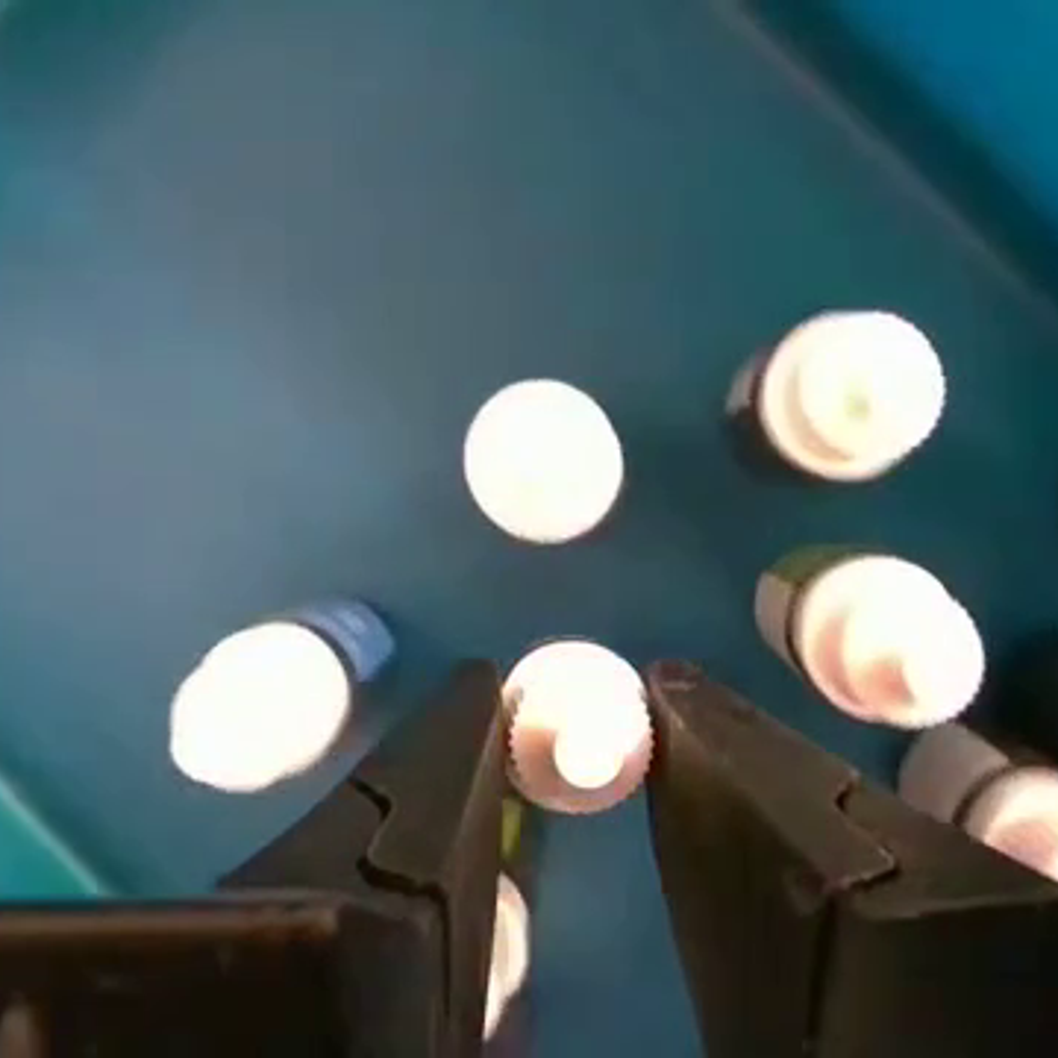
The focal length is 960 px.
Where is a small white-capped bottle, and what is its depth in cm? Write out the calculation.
Pixel: (862, 618)
Endpoints: (818, 687), (930, 575)
Size in the image = √((930 − 818)² + (687 − 575)²) = 158 px
True size ≈ 1.7 cm
Distance = focal length × true size / size in the image = 960 × 1.7 / 158 = 10.3 cm
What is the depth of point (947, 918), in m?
0.047
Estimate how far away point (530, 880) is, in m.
0.148
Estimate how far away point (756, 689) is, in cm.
14.2
